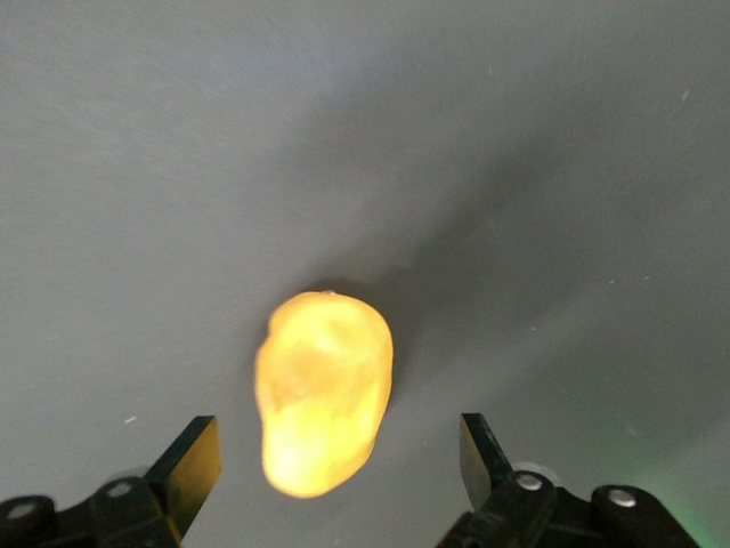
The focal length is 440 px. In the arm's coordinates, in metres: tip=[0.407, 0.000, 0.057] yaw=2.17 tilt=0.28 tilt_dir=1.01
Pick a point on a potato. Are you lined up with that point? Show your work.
Potato: pixel (326, 392)
Where the gripper would land: (338, 416)
Gap right in the picture ≈ -0.003 m
Gap up in the picture ≈ 0.011 m
Picture right, in the arm's axes = (cos(yaw), sin(yaw)) = (cos(2.17), sin(2.17)) = (-0.564, 0.826)
Picture up, in the arm's axes = (-sin(yaw), cos(yaw)) = (-0.826, -0.564)
Move = gap right × picture right + gap up × picture up = -0.003 × (-0.564, 0.826) + 0.011 × (-0.826, -0.564) = (-0.007, -0.009) m
Goal = tip + move = (0.407, 0.000) + (-0.007, -0.009) = (0.400, -0.009) m
Distance to move = √((-0.007)² + (-0.009)²) = 0.011 m
Lined up (within 0.02 m)? 0.011 < 0.02, so yes
